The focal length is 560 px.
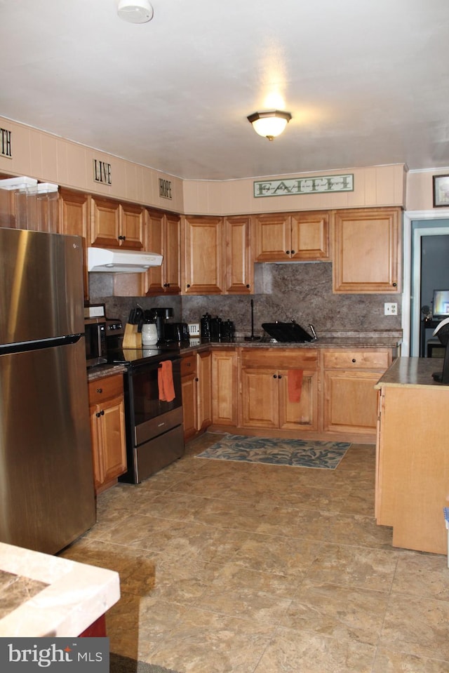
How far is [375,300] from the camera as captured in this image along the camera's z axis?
5383mm

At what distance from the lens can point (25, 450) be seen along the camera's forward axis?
2.71 metres

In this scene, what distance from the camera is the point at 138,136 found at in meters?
3.77

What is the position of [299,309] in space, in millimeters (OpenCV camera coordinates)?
(747, -267, 5645)

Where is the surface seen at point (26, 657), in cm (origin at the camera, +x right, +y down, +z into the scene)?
(-27, 43, 76)

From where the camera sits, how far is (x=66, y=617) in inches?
32.2

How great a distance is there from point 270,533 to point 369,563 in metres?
0.60

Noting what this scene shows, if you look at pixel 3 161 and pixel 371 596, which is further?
pixel 3 161

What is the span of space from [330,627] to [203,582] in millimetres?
659

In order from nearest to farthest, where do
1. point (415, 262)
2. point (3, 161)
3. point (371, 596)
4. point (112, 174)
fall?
point (371, 596)
point (3, 161)
point (112, 174)
point (415, 262)

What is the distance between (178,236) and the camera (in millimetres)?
5301

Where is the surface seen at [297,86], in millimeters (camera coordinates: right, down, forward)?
(380, -1295, 2926)

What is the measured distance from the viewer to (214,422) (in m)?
5.39

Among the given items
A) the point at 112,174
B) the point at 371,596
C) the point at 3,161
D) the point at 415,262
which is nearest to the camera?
the point at 371,596

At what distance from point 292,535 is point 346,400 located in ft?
6.35

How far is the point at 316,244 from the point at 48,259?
2984 millimetres

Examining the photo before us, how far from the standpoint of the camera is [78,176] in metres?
3.85

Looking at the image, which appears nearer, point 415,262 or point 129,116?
point 129,116

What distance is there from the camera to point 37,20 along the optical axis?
2.16 meters

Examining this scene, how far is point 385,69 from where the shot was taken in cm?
270

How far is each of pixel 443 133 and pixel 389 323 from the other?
1958 mm

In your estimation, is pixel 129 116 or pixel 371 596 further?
pixel 129 116

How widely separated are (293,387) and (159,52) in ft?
10.2
